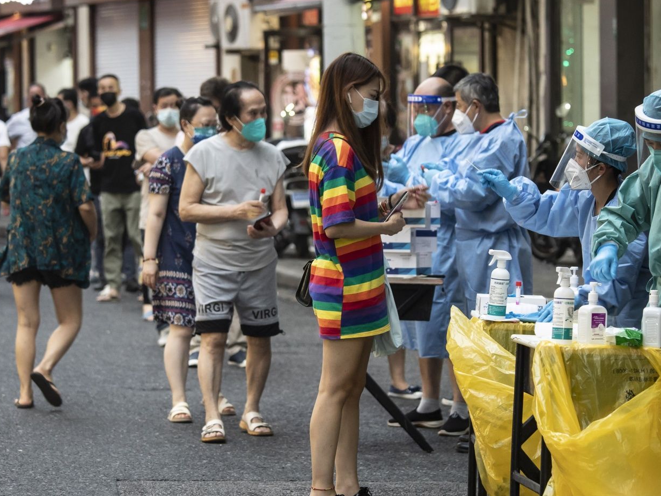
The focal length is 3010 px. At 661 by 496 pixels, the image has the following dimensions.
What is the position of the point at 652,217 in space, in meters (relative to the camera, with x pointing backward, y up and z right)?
(-11.17, 0.11, 1.20)

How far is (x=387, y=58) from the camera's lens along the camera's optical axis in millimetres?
41907

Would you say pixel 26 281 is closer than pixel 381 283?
No

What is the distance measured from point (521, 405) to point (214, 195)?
4799 millimetres

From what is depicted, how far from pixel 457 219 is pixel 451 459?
1.60m

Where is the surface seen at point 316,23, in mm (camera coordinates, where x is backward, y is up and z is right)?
(-45845, 3412, -216)

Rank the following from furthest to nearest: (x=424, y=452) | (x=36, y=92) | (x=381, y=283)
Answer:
(x=36, y=92) → (x=424, y=452) → (x=381, y=283)

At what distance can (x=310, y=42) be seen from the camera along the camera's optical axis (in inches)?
1757

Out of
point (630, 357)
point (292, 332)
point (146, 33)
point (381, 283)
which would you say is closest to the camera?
point (630, 357)

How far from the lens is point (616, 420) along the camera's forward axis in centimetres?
983

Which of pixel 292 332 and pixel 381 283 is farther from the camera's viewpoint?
pixel 292 332

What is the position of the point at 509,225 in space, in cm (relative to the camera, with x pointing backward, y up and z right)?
(-1559, 12, 93)

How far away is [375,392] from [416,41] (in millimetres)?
26044

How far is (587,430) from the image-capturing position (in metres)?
9.83

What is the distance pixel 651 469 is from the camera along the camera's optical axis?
32.0 feet

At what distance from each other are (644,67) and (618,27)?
646mm

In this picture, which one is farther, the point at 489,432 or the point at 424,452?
the point at 424,452

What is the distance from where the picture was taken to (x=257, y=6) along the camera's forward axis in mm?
43650

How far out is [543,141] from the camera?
1252 inches

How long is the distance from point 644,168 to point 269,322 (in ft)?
15.1

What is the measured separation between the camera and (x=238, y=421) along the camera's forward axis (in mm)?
16497

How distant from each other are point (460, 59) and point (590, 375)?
28.0 m

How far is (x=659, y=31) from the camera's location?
100 feet
